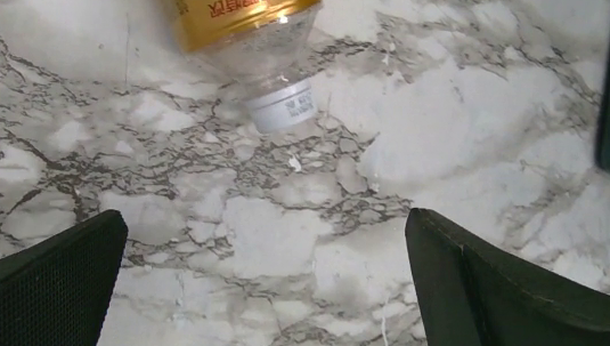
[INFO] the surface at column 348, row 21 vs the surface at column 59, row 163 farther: The surface at column 348, row 21
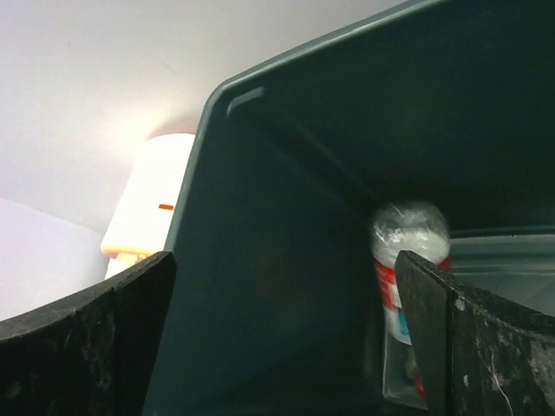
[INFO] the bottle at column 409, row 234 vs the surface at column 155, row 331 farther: The bottle at column 409, row 234
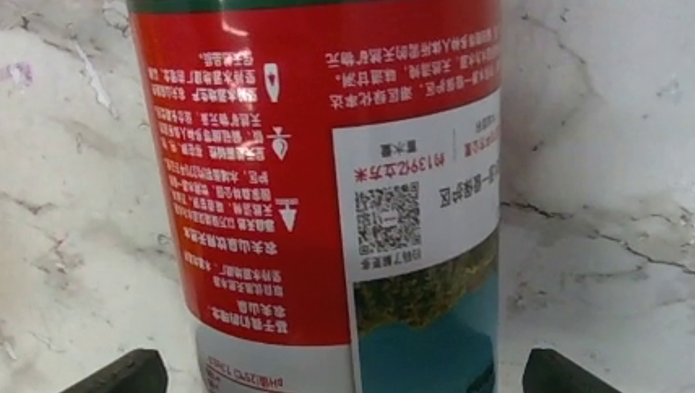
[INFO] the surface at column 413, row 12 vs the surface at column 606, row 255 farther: The surface at column 606, row 255
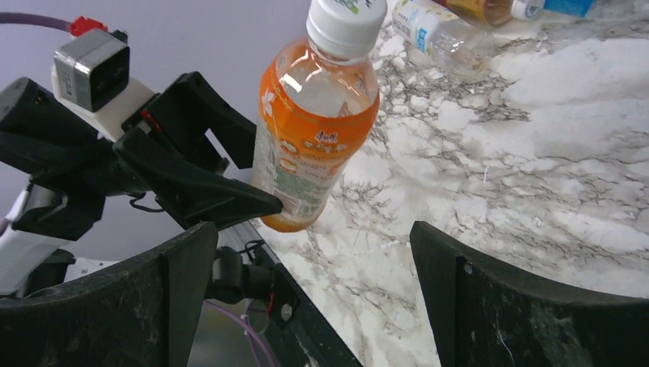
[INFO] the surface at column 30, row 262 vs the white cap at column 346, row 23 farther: The surface at column 30, row 262
